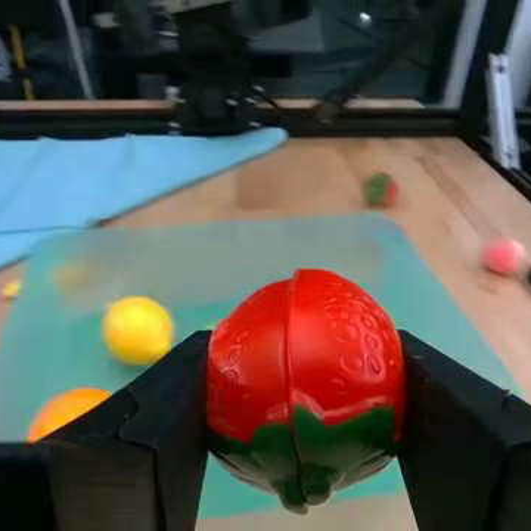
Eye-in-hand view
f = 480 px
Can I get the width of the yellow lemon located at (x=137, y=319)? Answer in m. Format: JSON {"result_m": 0.044}
